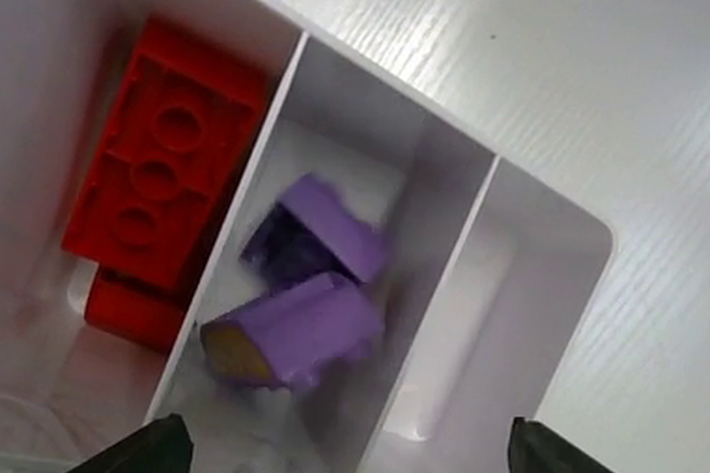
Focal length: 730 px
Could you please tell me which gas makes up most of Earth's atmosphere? Nitrogen
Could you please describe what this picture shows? A pale divided container sits on a light surface, with red toy blocks in one compartment, purple block-like pieces in the next, and an empty compartment on the right.
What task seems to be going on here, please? The gripper seems to be sorting blocks into, or picking them from, a divided container.
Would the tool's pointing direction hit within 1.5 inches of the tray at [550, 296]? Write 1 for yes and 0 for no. 0
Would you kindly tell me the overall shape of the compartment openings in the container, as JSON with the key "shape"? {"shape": "roughly rectangular"}
